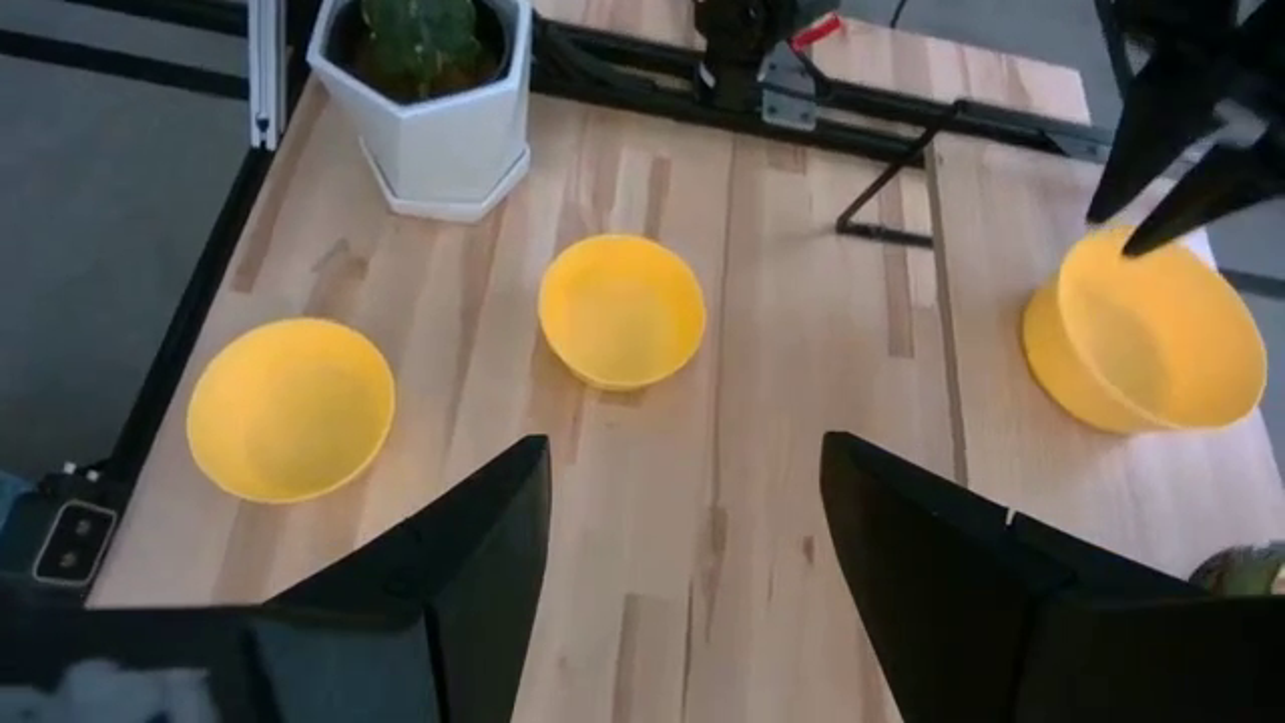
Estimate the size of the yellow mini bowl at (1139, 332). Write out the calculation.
True span ≈ 11.2 cm
Edges: (1087, 421), (1212, 267)
Apparent span = sqrt((1212 - 1087)^2 + (421 - 267)^2) = 198 px
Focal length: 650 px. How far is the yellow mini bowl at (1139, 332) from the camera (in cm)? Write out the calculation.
Distance = focal length * true span / apparent span = 650 * 11.2 / 198 = 36.8 cm
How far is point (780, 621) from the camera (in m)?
0.443
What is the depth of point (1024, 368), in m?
0.373
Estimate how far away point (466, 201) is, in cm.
50.4
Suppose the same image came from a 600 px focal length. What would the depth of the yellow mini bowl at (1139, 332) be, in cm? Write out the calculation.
Distance = focal length * true span / apparent span = 600 * 11.2 / 198 = 33.9 cm
